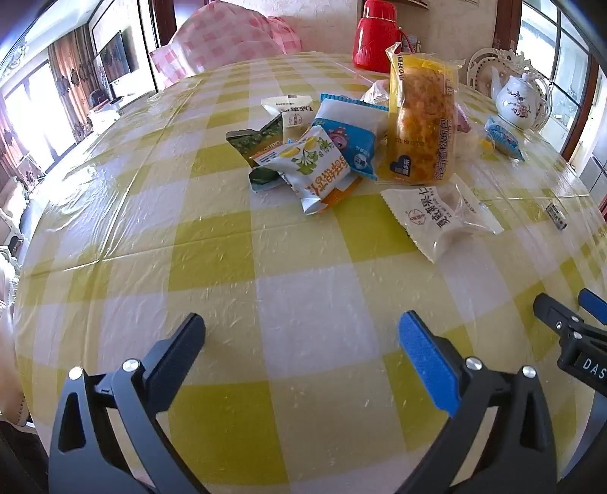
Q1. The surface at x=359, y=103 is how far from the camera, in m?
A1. The depth is 0.18m.

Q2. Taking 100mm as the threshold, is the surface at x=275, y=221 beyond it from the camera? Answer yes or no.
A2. Yes.

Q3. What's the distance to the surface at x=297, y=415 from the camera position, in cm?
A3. Looks like 9cm.

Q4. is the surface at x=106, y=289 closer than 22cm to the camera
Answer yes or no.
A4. Yes.

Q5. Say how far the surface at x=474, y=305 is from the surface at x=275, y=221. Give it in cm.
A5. My estimate is 14cm.

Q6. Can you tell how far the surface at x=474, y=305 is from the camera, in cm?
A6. That's 12cm.

